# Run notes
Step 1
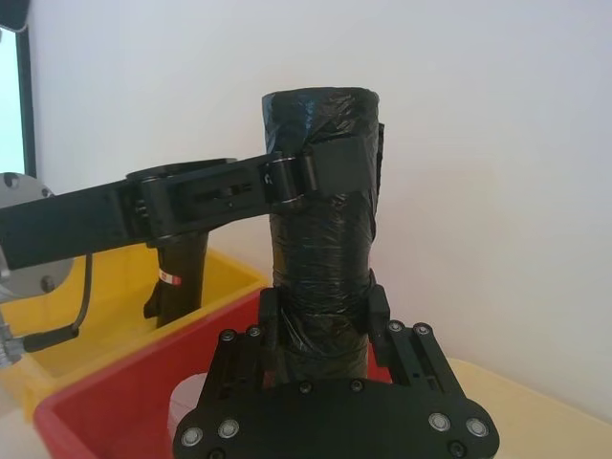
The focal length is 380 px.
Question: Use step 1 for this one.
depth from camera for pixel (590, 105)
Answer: 26.6cm.

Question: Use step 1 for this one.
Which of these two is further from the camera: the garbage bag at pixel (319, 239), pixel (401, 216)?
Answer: Pixel (401, 216).

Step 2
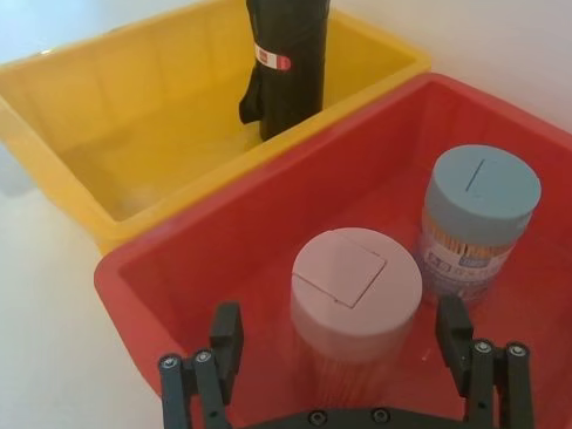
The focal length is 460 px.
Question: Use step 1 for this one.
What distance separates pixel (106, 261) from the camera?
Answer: 43.5cm.

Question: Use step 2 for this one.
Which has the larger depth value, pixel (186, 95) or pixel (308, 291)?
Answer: Pixel (186, 95).

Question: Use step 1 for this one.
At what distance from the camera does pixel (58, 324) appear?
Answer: 40.9cm.

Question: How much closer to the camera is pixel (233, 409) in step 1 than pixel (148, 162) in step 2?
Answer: 23.8cm.

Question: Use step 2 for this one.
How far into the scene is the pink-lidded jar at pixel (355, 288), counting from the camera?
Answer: 16.2cm.

